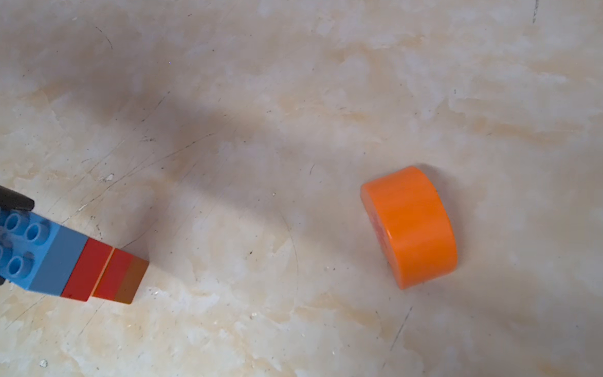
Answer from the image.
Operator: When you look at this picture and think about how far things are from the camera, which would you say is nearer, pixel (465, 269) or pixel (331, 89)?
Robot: Pixel (465, 269).
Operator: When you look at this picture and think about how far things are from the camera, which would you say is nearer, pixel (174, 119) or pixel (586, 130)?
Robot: Pixel (586, 130).
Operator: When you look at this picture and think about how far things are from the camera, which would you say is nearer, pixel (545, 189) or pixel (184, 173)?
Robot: Pixel (545, 189).
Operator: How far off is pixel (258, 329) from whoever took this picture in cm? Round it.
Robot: 22 centimetres.
